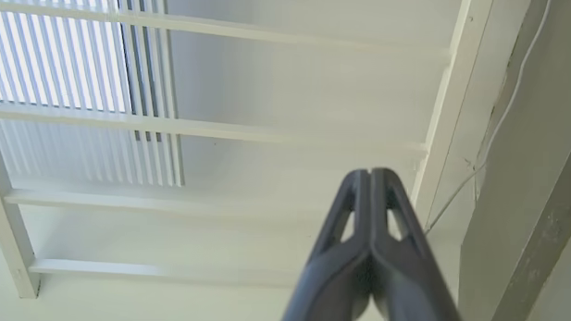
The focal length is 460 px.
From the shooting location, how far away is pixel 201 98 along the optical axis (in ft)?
3.64

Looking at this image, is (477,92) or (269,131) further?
(269,131)

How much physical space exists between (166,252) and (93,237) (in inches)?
6.69

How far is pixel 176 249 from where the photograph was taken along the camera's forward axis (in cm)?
111.1

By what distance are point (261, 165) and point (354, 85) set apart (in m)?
0.30

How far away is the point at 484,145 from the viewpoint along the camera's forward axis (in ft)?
2.77

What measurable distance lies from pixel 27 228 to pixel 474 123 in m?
1.04

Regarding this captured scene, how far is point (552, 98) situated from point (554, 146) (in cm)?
9.6

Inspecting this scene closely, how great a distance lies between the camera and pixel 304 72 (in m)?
1.06

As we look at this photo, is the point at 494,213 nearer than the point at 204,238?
Yes

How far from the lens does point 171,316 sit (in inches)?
43.09

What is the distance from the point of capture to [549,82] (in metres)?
0.64

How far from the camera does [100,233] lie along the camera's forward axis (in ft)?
3.70

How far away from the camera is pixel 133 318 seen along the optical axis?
1.09m

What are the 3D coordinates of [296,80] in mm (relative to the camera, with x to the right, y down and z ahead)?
(28, -189, 1077)

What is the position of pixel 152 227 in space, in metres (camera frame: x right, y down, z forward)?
(-0.309, 0.157, 1.128)

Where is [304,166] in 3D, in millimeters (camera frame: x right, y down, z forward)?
(52, 17, 1153)

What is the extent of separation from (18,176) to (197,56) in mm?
513

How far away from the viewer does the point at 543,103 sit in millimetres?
655

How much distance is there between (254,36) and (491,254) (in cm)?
67.0

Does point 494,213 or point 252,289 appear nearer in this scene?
point 494,213
